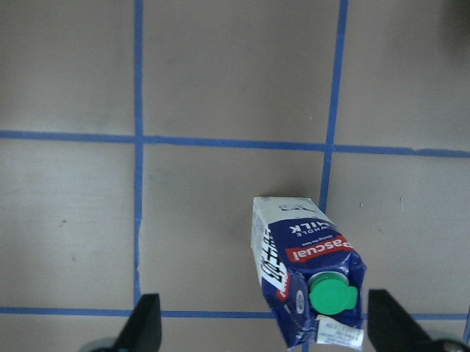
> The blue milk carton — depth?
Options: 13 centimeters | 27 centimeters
27 centimeters
